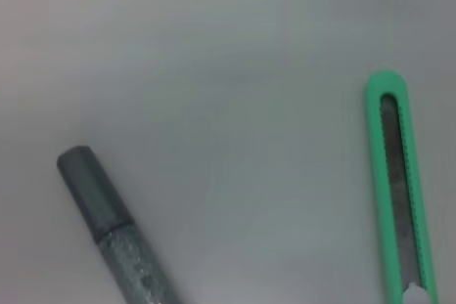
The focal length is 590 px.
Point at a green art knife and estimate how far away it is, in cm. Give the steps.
Position in the image: (406, 253)
Edge pixels: (377, 211), (423, 204)
Size in pixels = √((423 − 377)² + (211 − 204)²) = 47 px
Physical size ≈ 1.6 cm
Distance = focal length × physical size / size in pixels = 590 × 1.6 / 47 = 20.1 cm
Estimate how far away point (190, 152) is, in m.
0.21
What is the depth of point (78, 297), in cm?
19.2
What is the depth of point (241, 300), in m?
0.19
